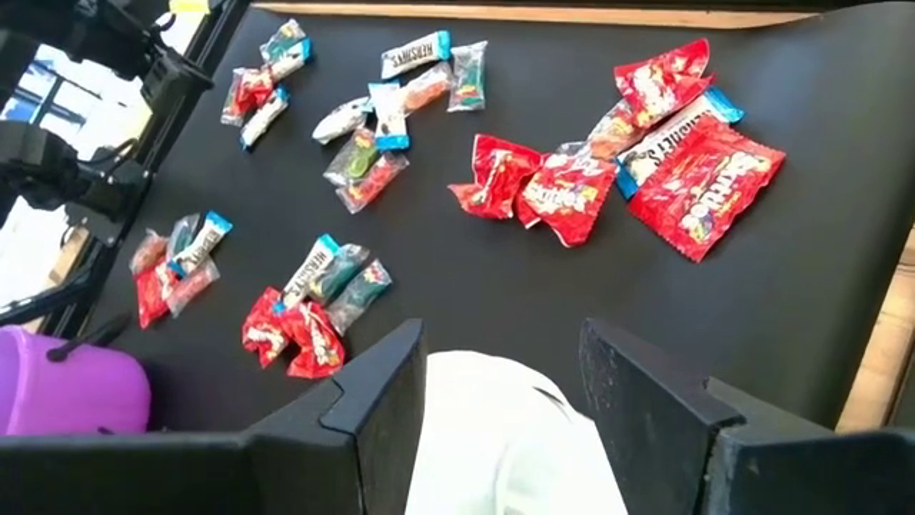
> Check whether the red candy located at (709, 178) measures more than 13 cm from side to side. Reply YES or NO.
NO.
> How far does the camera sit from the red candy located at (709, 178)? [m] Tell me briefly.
The depth of the red candy located at (709, 178) is 0.304 m.
